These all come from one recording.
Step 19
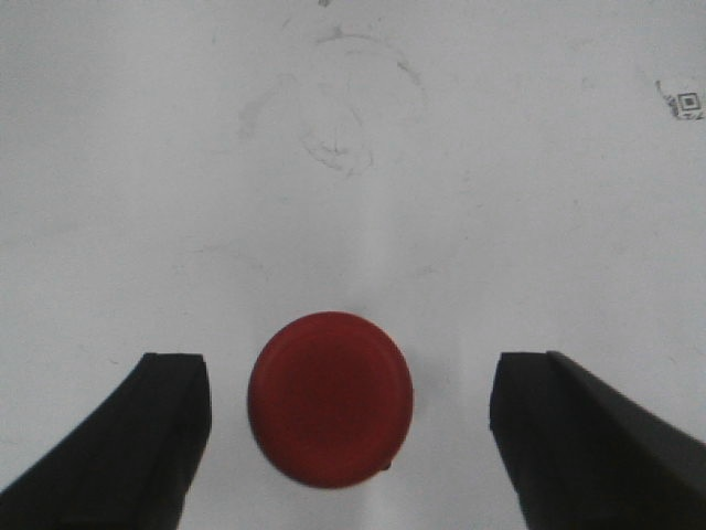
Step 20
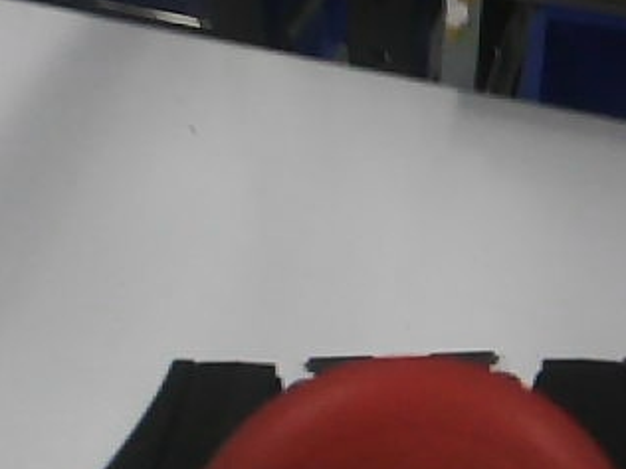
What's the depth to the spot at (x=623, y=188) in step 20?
Depth: 0.46 m.
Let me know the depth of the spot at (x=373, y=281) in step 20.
0.44 m, roughly.
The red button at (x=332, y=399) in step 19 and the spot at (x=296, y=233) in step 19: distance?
About 0.08 m, straight-line.
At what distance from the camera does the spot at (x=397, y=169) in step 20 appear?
Approximately 0.48 m.
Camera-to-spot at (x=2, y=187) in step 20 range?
Somewhere near 0.48 m.
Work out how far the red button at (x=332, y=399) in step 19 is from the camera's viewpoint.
Roughly 0.15 m from the viewpoint.
